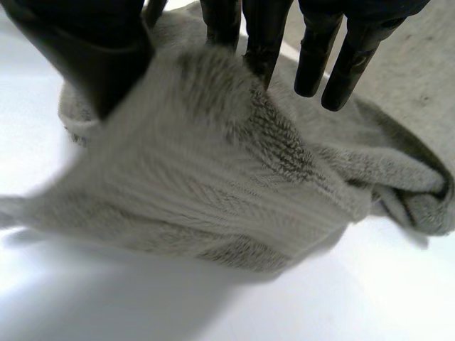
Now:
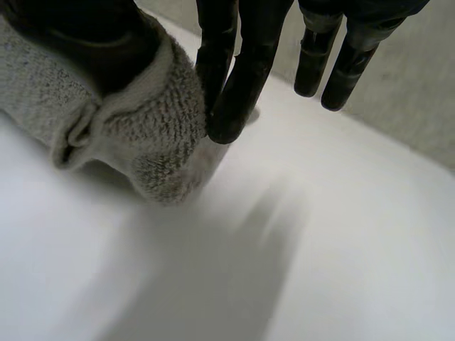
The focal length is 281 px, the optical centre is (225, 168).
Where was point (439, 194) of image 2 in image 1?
out of view
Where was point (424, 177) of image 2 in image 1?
out of view
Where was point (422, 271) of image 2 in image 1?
out of view
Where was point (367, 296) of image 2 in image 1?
out of view
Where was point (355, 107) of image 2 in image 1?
out of view
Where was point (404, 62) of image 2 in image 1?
out of view
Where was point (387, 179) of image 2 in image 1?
out of view
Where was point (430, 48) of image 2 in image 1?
out of view
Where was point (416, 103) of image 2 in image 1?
out of view
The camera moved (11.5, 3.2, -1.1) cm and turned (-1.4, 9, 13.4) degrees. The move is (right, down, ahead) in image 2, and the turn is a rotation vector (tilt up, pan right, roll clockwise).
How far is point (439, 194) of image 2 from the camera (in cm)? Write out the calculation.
In image 1: out of view, so can't triangulate
Depth by eye ≈ 50.8 cm
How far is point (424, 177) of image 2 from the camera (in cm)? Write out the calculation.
In image 1: out of view, so can't triangulate
Depth by eye ≈ 53.6 cm
